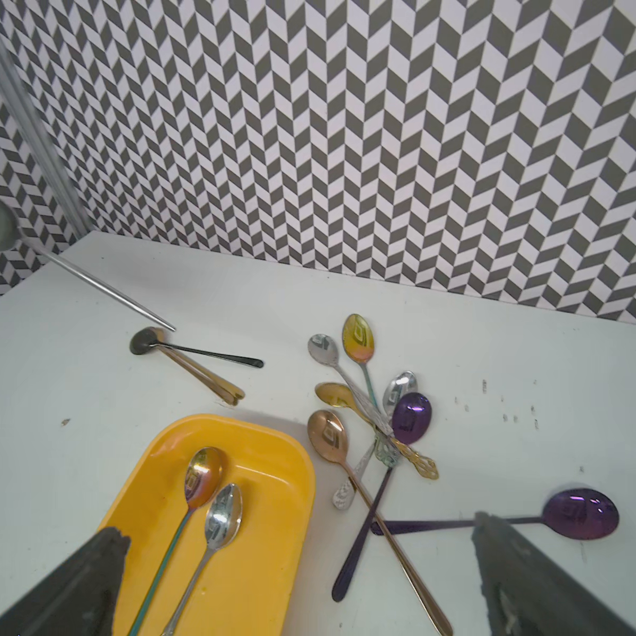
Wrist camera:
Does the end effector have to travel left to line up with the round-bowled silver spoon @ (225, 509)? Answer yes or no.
yes
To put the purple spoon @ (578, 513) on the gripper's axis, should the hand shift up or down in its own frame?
It's down.
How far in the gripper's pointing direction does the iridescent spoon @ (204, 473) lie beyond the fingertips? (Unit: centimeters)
19.3 cm or so.
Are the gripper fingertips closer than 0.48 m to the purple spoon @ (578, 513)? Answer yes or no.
yes
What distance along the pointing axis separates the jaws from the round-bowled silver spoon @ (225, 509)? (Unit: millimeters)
Looks like 161 mm.
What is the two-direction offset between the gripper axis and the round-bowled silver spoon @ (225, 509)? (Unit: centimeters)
It's 4.8 cm left and 19.5 cm down.
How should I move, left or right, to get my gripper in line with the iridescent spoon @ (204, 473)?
The iridescent spoon @ (204, 473)? left.
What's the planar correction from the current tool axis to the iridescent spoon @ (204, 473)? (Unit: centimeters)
Move 7.3 cm left and 18.8 cm down.
